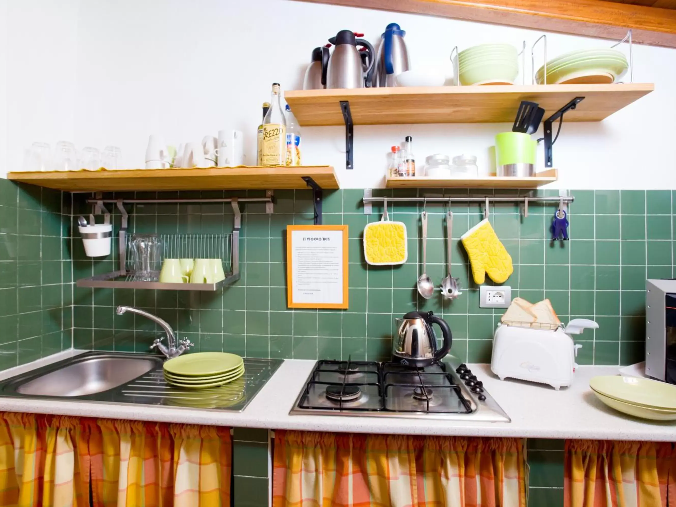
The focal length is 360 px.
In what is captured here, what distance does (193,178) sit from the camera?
4.45 ft

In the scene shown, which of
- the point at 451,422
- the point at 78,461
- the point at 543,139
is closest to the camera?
the point at 451,422

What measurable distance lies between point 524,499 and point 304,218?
1256 mm

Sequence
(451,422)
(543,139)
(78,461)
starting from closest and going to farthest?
(451,422) → (78,461) → (543,139)

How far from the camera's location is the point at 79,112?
1.68 meters

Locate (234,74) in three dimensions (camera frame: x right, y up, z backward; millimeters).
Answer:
(-465, 806, -1612)

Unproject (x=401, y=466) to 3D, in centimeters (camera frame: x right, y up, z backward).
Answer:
(19, -64, -107)

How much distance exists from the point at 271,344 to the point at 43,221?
3.67 feet

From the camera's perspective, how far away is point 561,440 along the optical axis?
1.01 m

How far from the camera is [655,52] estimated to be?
1.48 m

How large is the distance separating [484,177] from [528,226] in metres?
0.37

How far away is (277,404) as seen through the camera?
1.13 m

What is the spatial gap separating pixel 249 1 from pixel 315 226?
3.46 feet

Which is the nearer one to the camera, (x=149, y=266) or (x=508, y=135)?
(x=508, y=135)

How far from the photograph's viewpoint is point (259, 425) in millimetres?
1033

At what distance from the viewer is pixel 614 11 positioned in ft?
4.60

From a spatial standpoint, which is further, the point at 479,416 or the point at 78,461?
the point at 78,461

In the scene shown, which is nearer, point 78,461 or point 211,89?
point 78,461

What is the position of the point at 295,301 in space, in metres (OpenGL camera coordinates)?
(-0.19, -0.21, -1.58)

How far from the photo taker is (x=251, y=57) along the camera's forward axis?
160cm

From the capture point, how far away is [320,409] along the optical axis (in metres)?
1.08

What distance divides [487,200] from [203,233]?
1.26m

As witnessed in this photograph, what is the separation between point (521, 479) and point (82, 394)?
1.69 m
